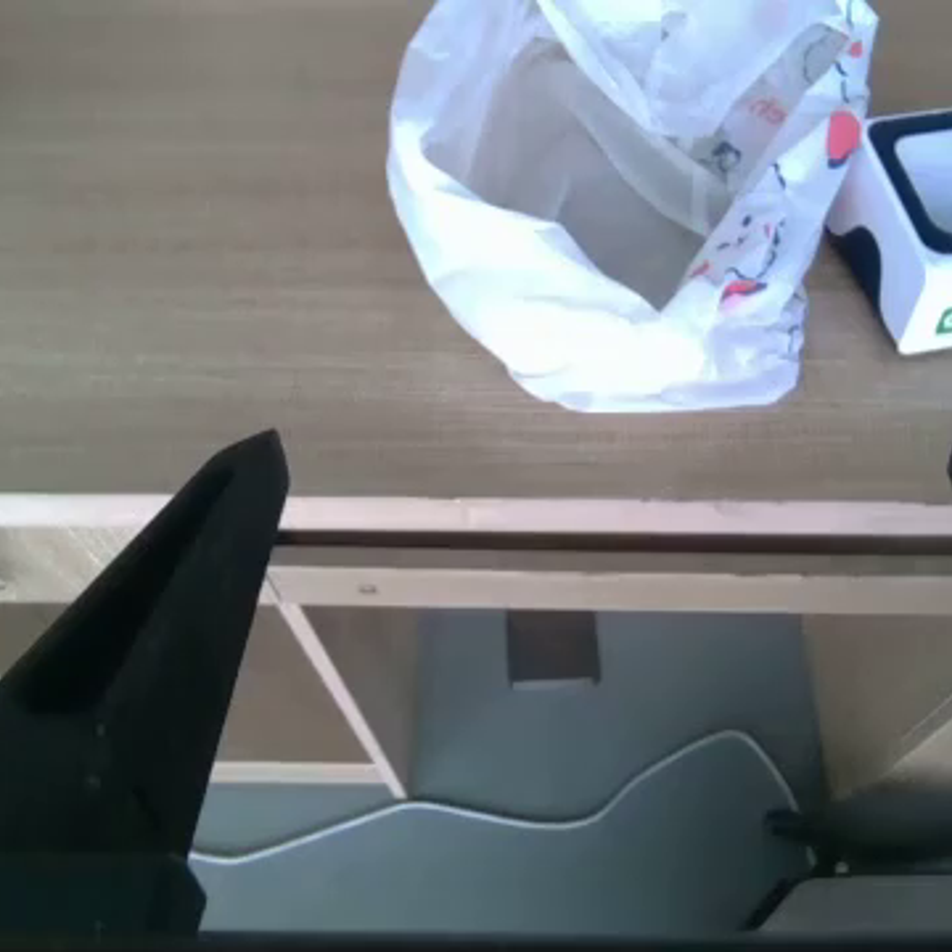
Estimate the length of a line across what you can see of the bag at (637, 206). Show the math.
Physical size ≈ 21.2 cm
Endpoints: (395, 206), (829, 206)
Size in the image = 829 − 395 = 434 px
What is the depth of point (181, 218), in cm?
49.8
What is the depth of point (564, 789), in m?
1.029
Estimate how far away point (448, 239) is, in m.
0.402
